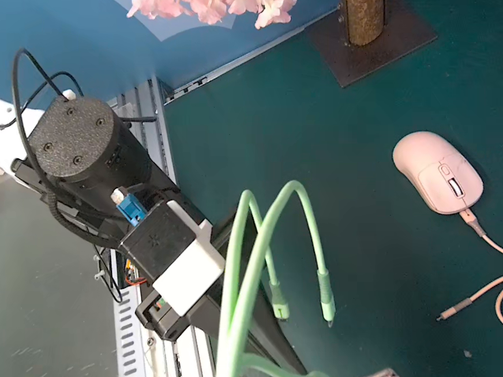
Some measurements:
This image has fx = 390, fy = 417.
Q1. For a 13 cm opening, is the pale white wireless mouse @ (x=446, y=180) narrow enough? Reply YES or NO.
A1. YES.

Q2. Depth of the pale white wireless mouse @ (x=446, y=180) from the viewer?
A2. 43.6 cm.

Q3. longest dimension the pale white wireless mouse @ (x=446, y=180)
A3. 10.3 cm.

